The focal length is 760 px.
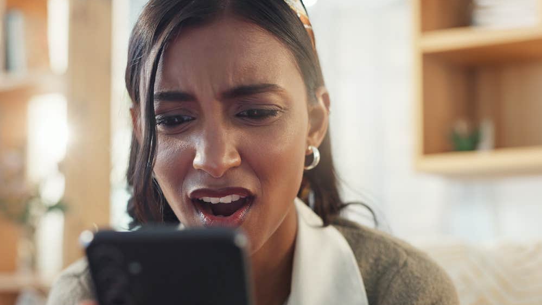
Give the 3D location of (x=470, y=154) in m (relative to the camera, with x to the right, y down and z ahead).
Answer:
(0.71, 0.01, 2.76)

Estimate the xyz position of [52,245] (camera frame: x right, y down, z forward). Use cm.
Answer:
(-107, 46, 371)

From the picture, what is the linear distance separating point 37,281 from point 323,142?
2.48 metres

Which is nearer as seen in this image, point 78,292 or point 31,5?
point 78,292

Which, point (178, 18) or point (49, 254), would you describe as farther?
point (49, 254)

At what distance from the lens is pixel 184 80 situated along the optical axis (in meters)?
0.93

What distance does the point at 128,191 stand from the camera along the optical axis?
121cm

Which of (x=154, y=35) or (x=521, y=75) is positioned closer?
(x=154, y=35)

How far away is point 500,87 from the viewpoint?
9.86 ft

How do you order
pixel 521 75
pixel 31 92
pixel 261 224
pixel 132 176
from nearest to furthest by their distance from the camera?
pixel 261 224 → pixel 132 176 → pixel 521 75 → pixel 31 92

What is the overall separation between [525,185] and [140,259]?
2568 mm

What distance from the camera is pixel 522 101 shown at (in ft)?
9.69

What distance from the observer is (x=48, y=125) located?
12.3 feet

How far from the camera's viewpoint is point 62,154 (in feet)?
12.1

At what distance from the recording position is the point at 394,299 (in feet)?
3.42

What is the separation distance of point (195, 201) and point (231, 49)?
0.64 feet

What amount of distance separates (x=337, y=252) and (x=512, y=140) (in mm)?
2035

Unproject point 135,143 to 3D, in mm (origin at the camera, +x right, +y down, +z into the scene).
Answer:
(-194, -14, 1091)

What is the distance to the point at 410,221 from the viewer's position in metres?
3.16

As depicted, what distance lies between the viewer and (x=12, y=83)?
3.48 m

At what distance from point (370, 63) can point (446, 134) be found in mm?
529

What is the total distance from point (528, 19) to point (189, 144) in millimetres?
2082

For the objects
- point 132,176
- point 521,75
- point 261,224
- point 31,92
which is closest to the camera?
point 261,224
